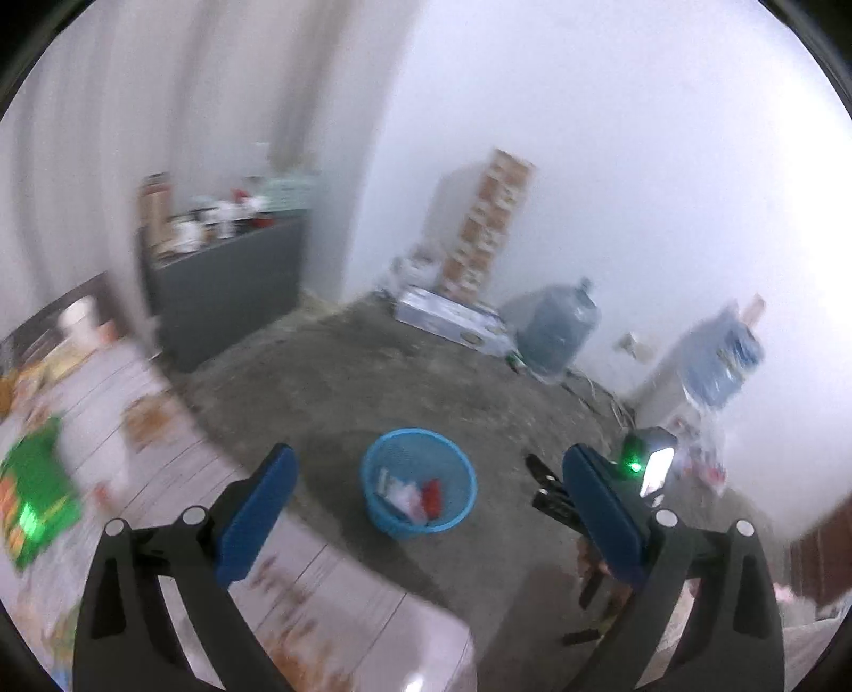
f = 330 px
1. How far into the scene is the white patterned table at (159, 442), counting from the camera? Answer in a sentence.
The camera is 289 mm from the white patterned table.
2. Measure the flat carton at (453, 319) to the green light at (635, 466), straight line. Tell me briefly.
~1184 mm
3. Which of the two, the green light or the flat carton, is further from the camera? Tell me briefly.
The flat carton.
4. wondering how long the flat carton is
Tell me briefly.
Around 535 mm, longest side.
